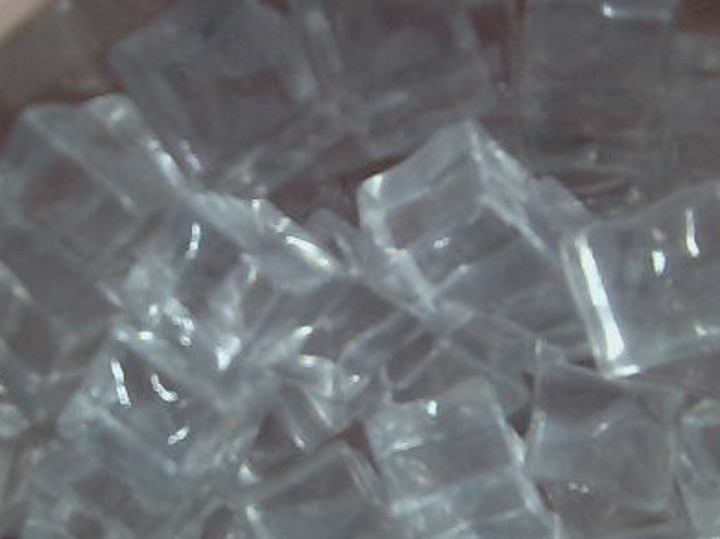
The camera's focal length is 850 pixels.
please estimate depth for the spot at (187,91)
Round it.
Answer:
11 cm
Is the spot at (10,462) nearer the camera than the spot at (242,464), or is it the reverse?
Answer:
The spot at (10,462)
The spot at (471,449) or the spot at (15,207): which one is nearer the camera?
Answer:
The spot at (15,207)
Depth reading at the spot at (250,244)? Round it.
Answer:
12 cm
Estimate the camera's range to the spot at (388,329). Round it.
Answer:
13 cm
